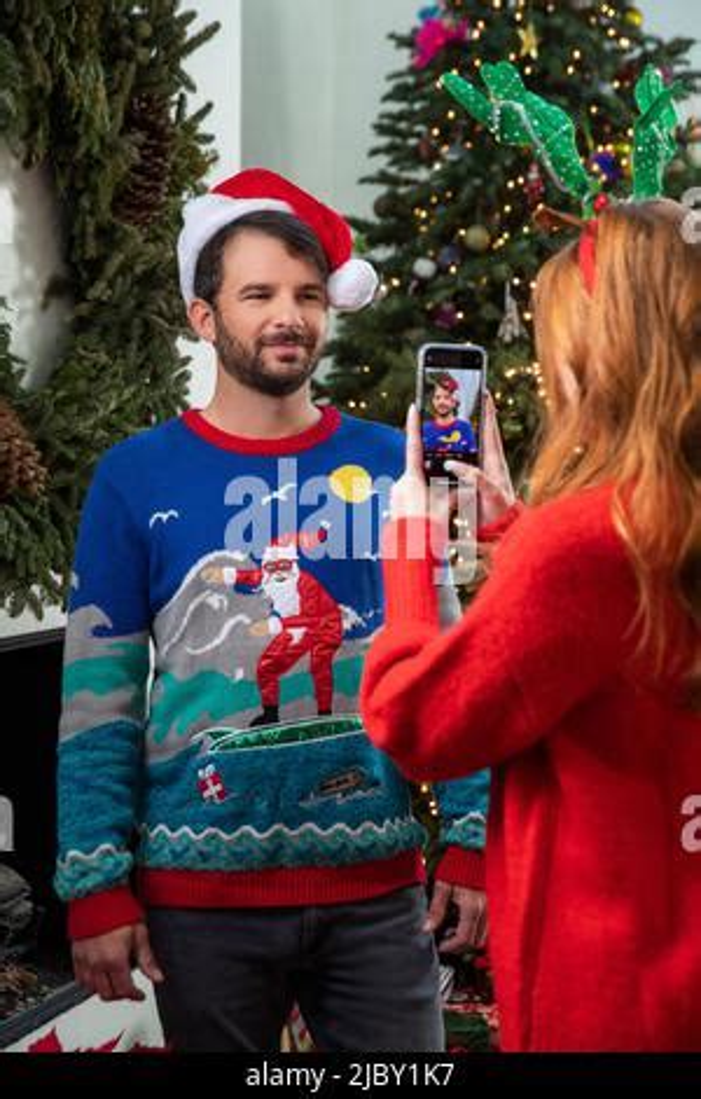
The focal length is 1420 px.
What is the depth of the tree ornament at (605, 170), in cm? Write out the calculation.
Opposite edges: (607, 150), (607, 186)
True size ~ 8.3 cm
Size in the image = 186 - 150 = 36 px
Depth = focal length * true size / size in the image = 1420 * 8.3 / 36 = 327.4 cm
